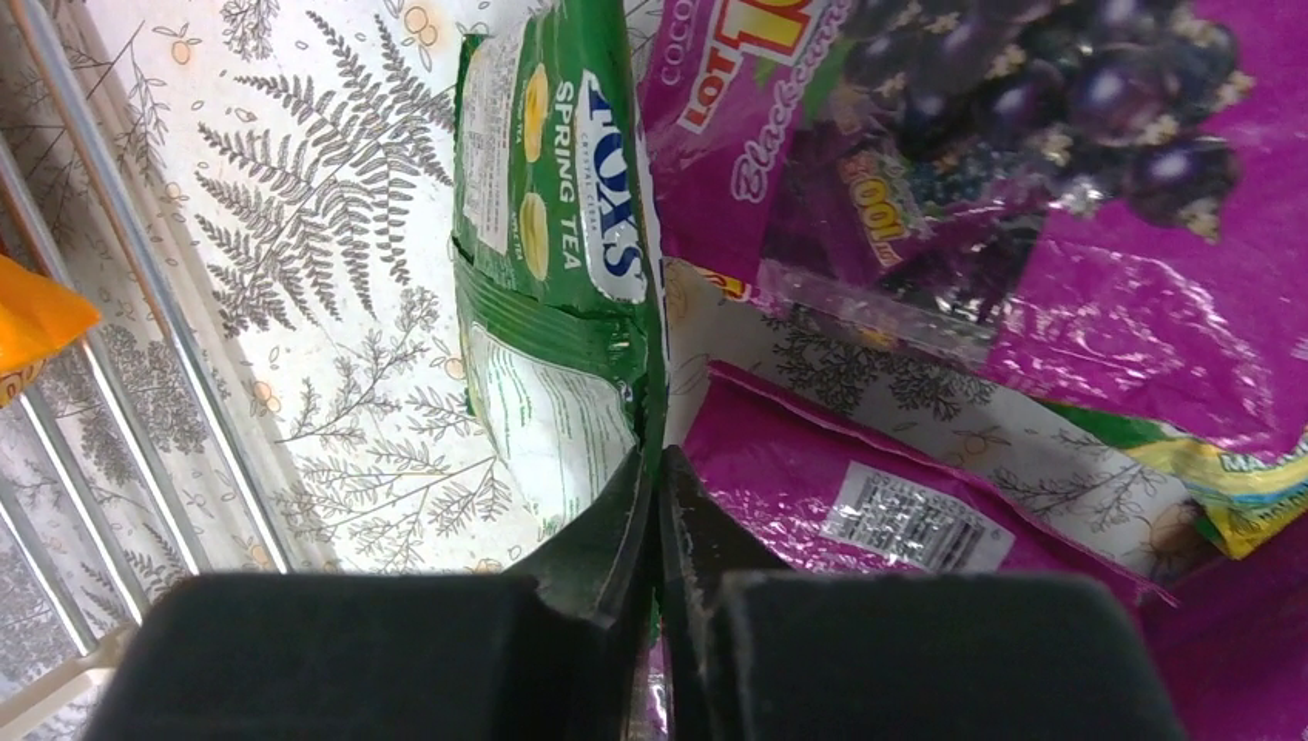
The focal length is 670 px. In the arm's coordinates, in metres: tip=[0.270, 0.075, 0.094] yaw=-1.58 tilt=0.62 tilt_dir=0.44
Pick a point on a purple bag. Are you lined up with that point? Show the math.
Purple bag: at (892, 138)
Going straight down, the gripper lands at: (703, 395)
Offset right in the picture: about 0.043 m
Offset up in the picture: about 0.067 m
Picture right, in the arm's axes = (cos(yaw), sin(yaw)) = (cos(-1.58), sin(-1.58)) = (-0.009, -1.000)
Picture up, in the arm's axes = (-sin(yaw), cos(yaw)) = (1.000, -0.009)
Move = offset right * picture right + offset up * picture up = 0.043 * (-0.009, -1.000) + 0.067 * (1.000, -0.009) = (0.067, -0.044) m
New position = tip + move = (0.270, 0.075) + (0.067, -0.044) = (0.337, 0.031) m
Length of the move = sqrt(0.067^2 + (-0.044)^2) = 0.080 m
Lined up (within 0.02 m)? 0.080 >= 0.02, so no
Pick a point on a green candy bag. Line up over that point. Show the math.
Green candy bag: at (556, 250)
Going straight down, the gripper lands at: (703, 395)
Offset right in the picture: about -0.017 m
Offset up in the picture: about 0.047 m
Picture right, in the arm's axes = (cos(yaw), sin(yaw)) = (cos(-1.58), sin(-1.58)) = (-0.009, -1.000)
Picture up, in the arm's axes = (-sin(yaw), cos(yaw)) = (1.000, -0.009)
Move = offset right * picture right + offset up * picture up = -0.017 * (-0.009, -1.000) + 0.047 * (1.000, -0.009) = (0.047, 0.017) m
New position = tip + move = (0.270, 0.075) + (0.047, 0.017) = (0.317, 0.092) m
Length of the move = sqrt(0.047^2 + 0.017^2) = 0.050 m
Lined up to begin with (within 0.02 m)? 0.050 >= 0.02, so no
